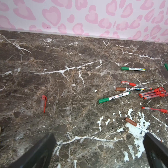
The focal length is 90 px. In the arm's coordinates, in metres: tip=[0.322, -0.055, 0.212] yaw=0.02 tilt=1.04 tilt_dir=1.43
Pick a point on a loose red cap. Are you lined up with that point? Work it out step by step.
Loose red cap: at (43, 101)
Going straight down, the gripper lands at: (78, 143)
Error right in the picture ≈ -0.114 m
Error up in the picture ≈ 0.100 m
Picture right, in the arm's axes = (cos(yaw), sin(yaw)) = (cos(0.02), sin(0.02)) = (1.000, 0.020)
Picture up, in the arm's axes = (-sin(yaw), cos(yaw)) = (-0.020, 1.000)
Move = error right · picture right + error up · picture up = -0.114 · (1.000, 0.020) + 0.100 · (-0.020, 1.000) = (-0.116, 0.098) m
Target = tip + move = (0.322, -0.055) + (-0.116, 0.098) = (0.206, 0.043) m
Distance to move = √((-0.116)² + 0.098²) = 0.152 m
Lined up (within 0.02 m)? 0.152 ≥ 0.02, so no
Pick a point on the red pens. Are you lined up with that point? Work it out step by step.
Red pens: at (154, 93)
Going straight down, the gripper lands at: (78, 143)
Error right in the picture ≈ 0.317 m
Error up in the picture ≈ 0.177 m
Picture right, in the arm's axes = (cos(yaw), sin(yaw)) = (cos(0.02), sin(0.02)) = (1.000, 0.020)
Picture up, in the arm's axes = (-sin(yaw), cos(yaw)) = (-0.020, 1.000)
Move = error right · picture right + error up · picture up = 0.317 · (1.000, 0.020) + 0.177 · (-0.020, 1.000) = (0.313, 0.183) m
Target = tip + move = (0.322, -0.055) + (0.313, 0.183) = (0.635, 0.128) m
Distance to move = √(0.313² + 0.183²) = 0.363 m
Lined up (within 0.02 m)? 0.363 ≥ 0.02, so no
